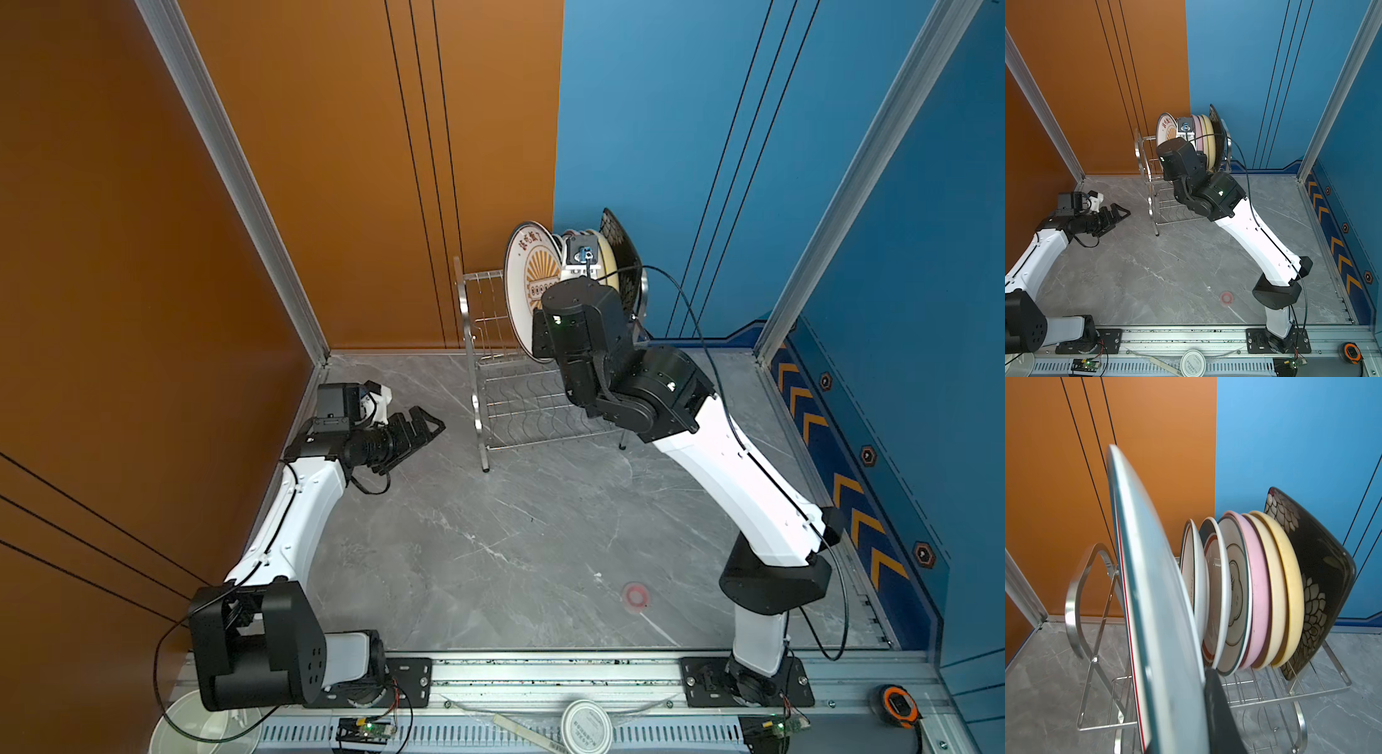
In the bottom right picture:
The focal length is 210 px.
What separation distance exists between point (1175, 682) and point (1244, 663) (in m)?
0.184

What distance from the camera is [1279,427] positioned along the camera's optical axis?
0.388m

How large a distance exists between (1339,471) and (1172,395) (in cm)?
35.7

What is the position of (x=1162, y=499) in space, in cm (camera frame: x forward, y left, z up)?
(48.8, 7.0, 14.4)

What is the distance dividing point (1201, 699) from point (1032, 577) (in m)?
0.789

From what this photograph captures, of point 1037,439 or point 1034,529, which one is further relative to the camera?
point 1034,529

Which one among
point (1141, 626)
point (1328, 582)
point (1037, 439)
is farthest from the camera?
point (1037, 439)

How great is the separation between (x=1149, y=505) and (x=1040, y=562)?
2.282ft

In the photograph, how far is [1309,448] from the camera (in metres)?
0.404

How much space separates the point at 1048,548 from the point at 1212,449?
0.512 meters

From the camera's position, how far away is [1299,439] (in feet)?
1.301

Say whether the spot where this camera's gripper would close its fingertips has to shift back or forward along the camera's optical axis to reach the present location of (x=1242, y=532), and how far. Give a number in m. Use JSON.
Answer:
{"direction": "forward", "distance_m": 0.129}

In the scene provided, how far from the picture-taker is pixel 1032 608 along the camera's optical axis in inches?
28.90

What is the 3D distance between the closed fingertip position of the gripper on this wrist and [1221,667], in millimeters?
166

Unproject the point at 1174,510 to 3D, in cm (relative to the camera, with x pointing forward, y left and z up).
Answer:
(50.2, 4.6, 12.4)

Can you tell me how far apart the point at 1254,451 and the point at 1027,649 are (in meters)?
0.810

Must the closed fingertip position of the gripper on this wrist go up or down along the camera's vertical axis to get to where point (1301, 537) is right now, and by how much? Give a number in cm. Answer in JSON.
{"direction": "up", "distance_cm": 8.2}

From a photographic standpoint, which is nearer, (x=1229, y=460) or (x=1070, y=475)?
(x=1229, y=460)

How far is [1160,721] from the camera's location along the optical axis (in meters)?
0.064

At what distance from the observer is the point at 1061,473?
0.470 metres

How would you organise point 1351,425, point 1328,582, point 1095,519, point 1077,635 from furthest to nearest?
point 1095,519 > point 1351,425 > point 1077,635 > point 1328,582

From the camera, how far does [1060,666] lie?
0.611m

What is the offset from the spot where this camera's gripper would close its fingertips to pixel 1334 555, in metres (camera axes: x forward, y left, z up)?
(0.113, -0.140, 0.057)

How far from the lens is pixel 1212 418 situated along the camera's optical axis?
0.387 m

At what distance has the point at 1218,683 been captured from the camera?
3.26 inches

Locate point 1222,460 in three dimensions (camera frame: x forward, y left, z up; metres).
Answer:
(0.429, -0.060, 0.203)
